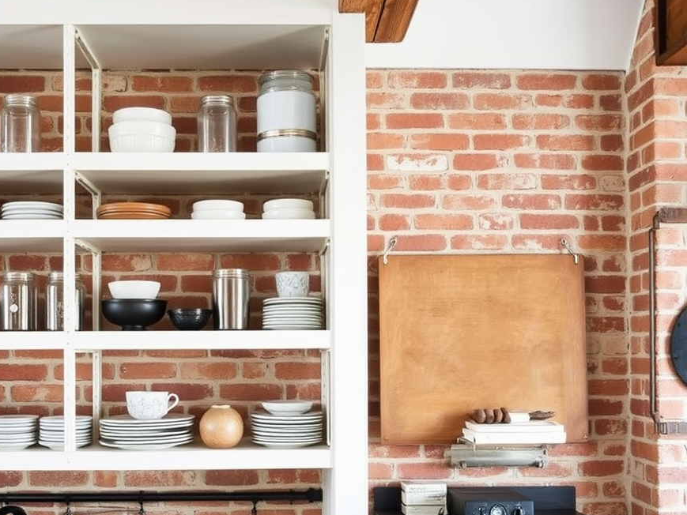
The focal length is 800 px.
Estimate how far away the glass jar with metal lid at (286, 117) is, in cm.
245.1
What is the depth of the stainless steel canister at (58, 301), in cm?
248.2
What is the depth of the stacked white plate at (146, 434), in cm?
242.8
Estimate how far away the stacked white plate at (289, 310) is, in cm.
244.9
